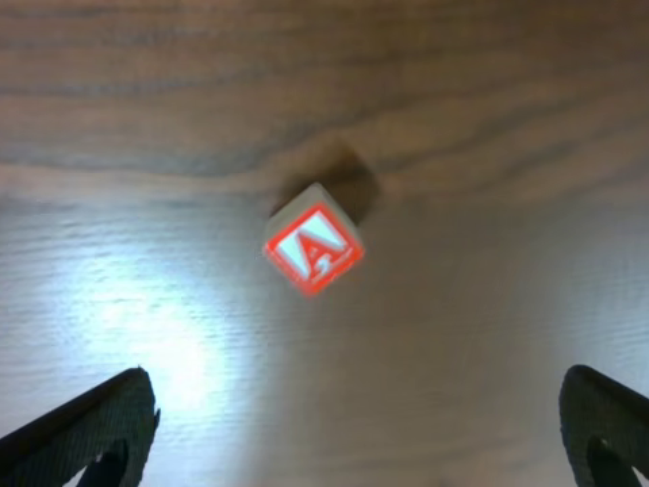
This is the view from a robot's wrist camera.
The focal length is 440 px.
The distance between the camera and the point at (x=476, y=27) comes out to 178 mm.
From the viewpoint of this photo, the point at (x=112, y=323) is 213 mm away.
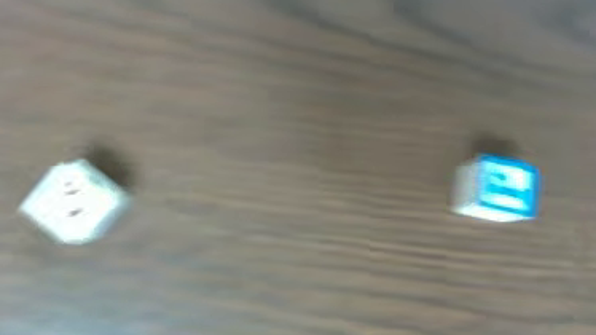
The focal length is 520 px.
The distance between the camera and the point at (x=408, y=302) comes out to 304 mm.
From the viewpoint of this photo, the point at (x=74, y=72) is 296 mm away.
